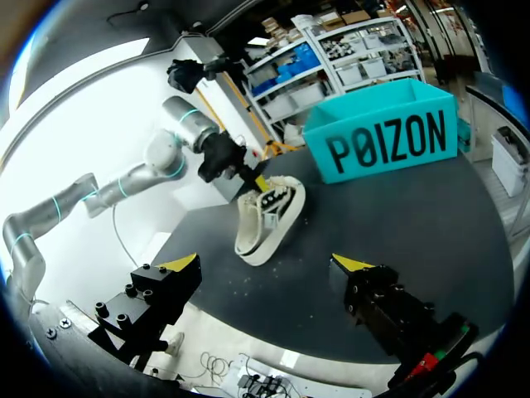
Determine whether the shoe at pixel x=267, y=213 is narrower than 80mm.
no
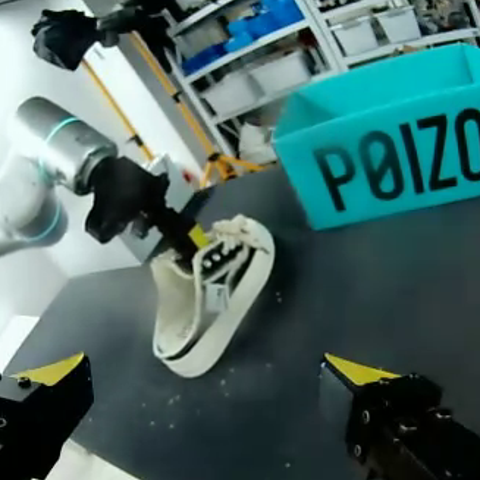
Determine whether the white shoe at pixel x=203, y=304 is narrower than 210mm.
yes
